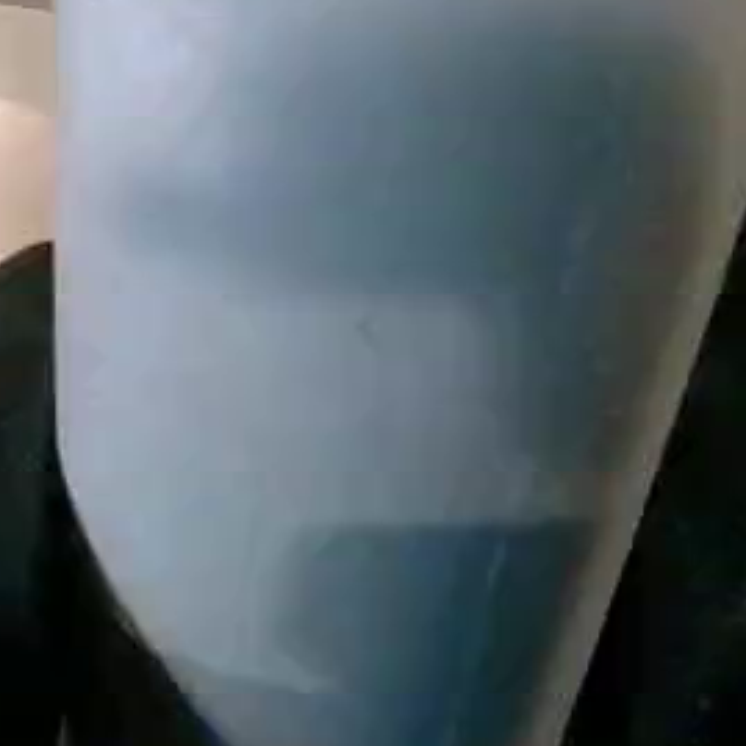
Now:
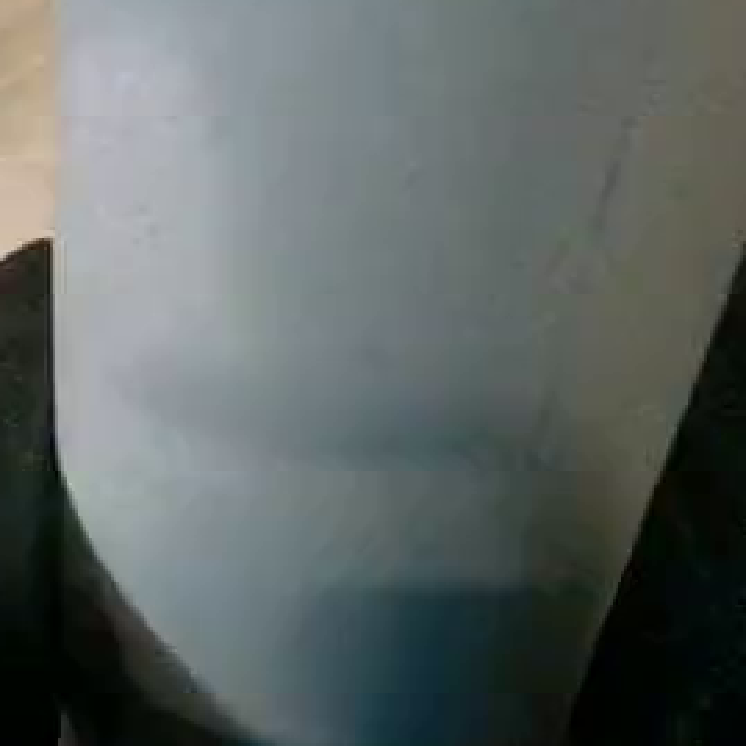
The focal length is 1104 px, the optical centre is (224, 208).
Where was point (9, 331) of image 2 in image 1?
on the gripper
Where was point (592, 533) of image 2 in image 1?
on the gripper
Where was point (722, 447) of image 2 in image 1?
on the gripper
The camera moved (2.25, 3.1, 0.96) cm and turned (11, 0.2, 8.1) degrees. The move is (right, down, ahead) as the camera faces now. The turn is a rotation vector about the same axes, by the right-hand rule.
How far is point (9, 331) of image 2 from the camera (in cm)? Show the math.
Same point in image 1: it moves with the camera, so can't triangulate
Depth ≈ 8.0 cm
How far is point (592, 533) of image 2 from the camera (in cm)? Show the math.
Same point in image 1: it moves with the camera, so can't triangulate
Depth ≈ 6.3 cm
